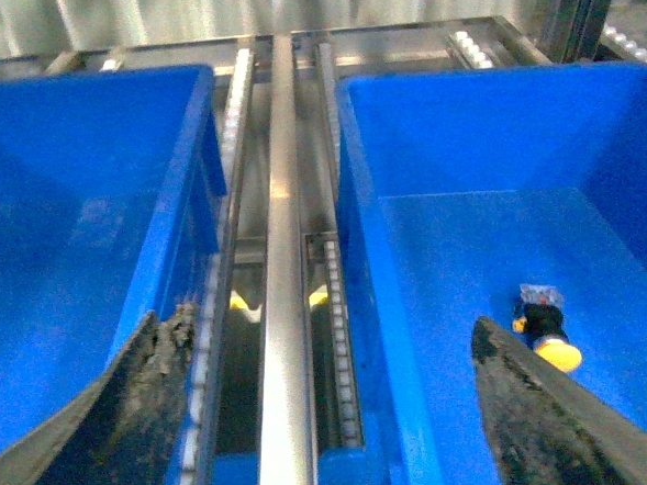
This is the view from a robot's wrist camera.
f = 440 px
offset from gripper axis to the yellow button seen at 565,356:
Right 8.8 inches, then down 8.3 inches.
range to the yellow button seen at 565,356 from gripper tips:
14.2 inches.
